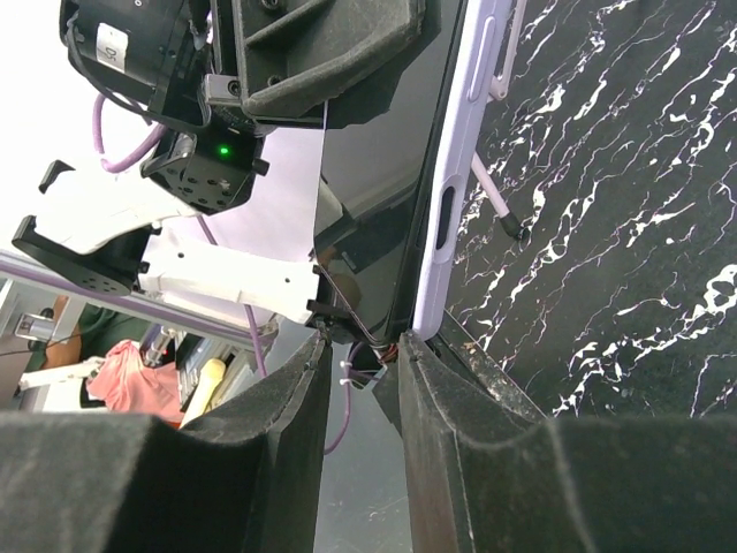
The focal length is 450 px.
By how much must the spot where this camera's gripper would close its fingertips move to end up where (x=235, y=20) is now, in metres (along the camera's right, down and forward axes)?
(-0.047, -0.114, 0.013)

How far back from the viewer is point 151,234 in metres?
0.48

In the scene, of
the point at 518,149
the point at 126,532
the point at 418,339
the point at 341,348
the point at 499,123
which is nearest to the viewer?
the point at 126,532

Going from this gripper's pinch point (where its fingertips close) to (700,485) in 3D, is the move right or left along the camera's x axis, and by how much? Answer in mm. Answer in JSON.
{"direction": "right", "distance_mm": 25}

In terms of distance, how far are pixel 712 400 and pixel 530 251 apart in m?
0.23

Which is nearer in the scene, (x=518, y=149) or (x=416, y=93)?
(x=416, y=93)

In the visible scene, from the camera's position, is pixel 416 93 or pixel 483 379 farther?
pixel 483 379

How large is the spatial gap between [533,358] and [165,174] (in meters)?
0.38

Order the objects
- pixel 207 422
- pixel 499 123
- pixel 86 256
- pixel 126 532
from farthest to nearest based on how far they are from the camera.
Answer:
1. pixel 499 123
2. pixel 86 256
3. pixel 207 422
4. pixel 126 532

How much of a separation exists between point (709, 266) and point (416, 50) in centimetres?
37.7

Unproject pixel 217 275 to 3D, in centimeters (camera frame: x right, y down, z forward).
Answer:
(-16.9, -0.6, 50.3)

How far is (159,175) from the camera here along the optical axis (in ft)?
1.02

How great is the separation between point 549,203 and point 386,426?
0.34m

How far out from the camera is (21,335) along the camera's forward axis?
828mm

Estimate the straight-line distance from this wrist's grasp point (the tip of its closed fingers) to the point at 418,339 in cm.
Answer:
2.3

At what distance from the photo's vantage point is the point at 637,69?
0.49 metres

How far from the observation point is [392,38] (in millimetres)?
113

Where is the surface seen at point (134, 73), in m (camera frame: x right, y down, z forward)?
(-0.120, -0.106, 0.227)

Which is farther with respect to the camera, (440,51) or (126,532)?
(440,51)

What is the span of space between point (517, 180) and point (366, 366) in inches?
12.81

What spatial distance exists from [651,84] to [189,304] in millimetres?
770

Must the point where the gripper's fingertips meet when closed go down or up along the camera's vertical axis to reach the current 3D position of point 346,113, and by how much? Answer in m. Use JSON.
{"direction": "up", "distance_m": 0.077}

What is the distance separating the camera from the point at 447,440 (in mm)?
63

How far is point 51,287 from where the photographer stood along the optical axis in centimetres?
70.3

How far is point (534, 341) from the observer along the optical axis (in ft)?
1.53

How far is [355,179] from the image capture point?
0.503 ft

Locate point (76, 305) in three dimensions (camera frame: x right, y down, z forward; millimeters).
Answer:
(-551, 47, 842)
